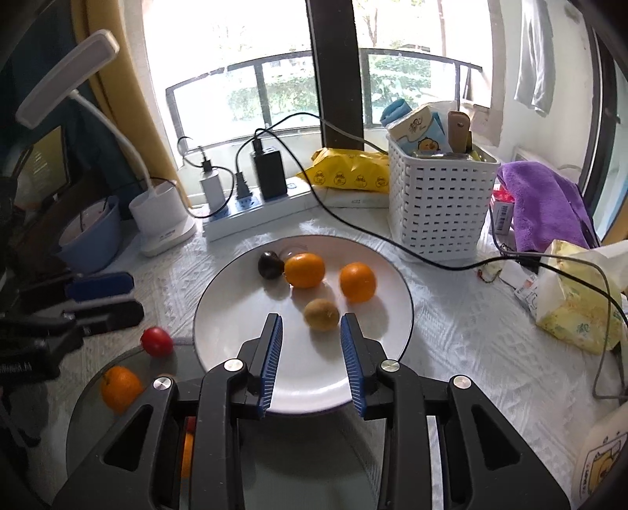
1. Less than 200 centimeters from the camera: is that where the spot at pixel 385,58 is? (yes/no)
Yes
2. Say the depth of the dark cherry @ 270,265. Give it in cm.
23.2
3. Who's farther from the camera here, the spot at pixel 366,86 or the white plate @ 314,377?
spot at pixel 366,86
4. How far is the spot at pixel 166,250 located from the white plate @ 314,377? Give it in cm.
28.7
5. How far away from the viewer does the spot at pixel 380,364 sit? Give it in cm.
8.0
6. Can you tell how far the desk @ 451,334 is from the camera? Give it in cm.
17.2
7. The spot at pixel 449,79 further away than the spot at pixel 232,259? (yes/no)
Yes
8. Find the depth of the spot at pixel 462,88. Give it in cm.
131.6
